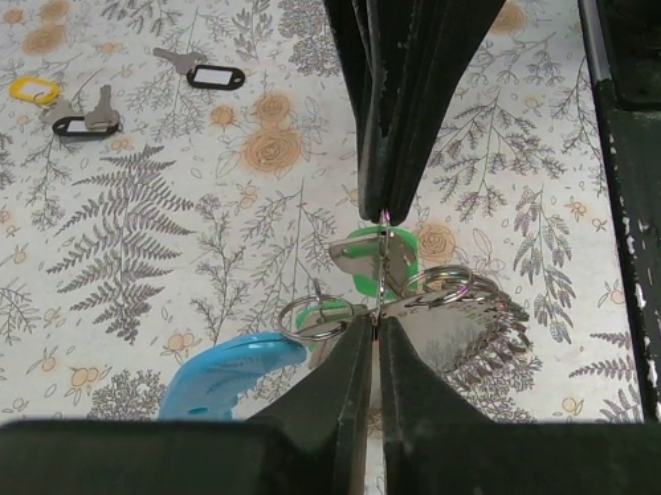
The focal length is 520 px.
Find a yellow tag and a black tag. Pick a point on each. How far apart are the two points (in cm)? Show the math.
Yellow tag: at (40, 91), depth ≈ 42.0 cm
Black tag: at (225, 78), depth ≈ 41.1 cm
Difference in the image plane ≈ 15.7 cm
Depth difference = 42.0 − 41.1 = 0.9 cm
Distance = √(difference in the image plane² + depth difference²) = √(15.7² + 0.9²) = 15.7 cm
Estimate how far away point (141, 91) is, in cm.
41.4
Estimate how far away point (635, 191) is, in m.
0.333
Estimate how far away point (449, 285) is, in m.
0.156
